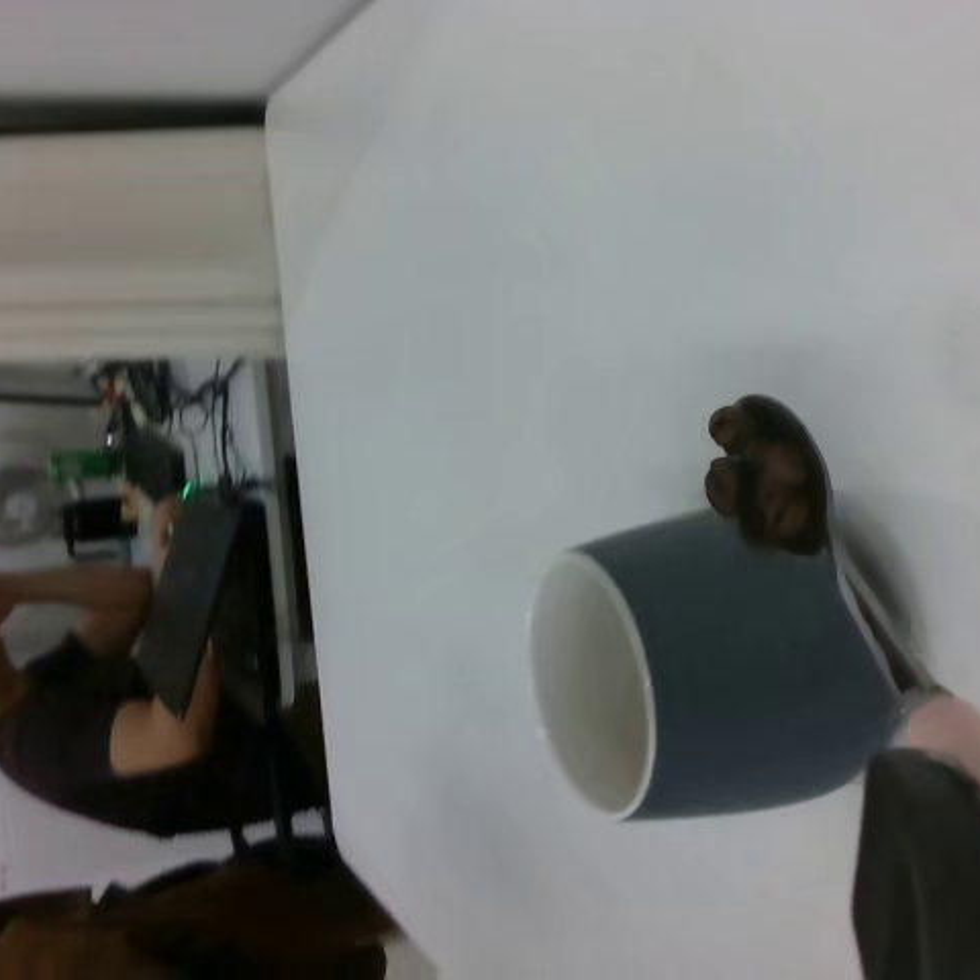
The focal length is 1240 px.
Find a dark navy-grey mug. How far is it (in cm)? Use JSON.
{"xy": [711, 678], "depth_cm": 32.5}
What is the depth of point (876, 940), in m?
0.12
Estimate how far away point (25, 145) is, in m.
0.90
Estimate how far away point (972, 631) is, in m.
0.34
